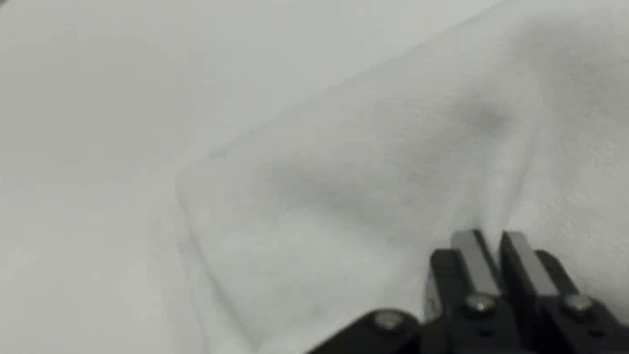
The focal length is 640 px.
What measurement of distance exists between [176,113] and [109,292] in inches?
2.72

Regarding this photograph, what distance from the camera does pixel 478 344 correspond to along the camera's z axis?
11.0 cm

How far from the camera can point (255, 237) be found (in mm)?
196

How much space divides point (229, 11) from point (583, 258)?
0.161m

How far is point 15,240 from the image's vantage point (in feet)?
0.831

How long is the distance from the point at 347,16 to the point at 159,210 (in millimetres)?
96

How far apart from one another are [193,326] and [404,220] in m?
0.081

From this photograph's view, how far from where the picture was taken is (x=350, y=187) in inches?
7.38

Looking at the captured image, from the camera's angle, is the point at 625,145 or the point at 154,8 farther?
the point at 154,8

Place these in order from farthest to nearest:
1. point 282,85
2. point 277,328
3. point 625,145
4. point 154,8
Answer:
point 154,8 → point 282,85 → point 277,328 → point 625,145

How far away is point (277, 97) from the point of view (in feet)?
0.757

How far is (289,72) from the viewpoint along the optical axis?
0.233 meters

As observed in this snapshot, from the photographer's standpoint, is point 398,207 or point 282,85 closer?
point 398,207

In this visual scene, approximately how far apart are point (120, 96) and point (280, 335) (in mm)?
123

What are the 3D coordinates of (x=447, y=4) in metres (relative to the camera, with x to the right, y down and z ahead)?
(0.046, -0.059, 0.218)

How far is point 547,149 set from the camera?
0.568 feet

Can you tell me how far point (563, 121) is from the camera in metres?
0.173

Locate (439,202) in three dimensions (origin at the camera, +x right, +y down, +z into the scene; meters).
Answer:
(0.036, 0.007, 0.182)

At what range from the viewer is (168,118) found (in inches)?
9.67

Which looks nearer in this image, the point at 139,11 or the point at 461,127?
the point at 461,127

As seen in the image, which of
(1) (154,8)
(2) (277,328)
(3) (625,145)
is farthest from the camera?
(1) (154,8)

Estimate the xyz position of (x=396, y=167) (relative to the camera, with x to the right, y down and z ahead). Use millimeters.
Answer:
(24, -3, 184)

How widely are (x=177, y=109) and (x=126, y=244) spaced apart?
53 mm
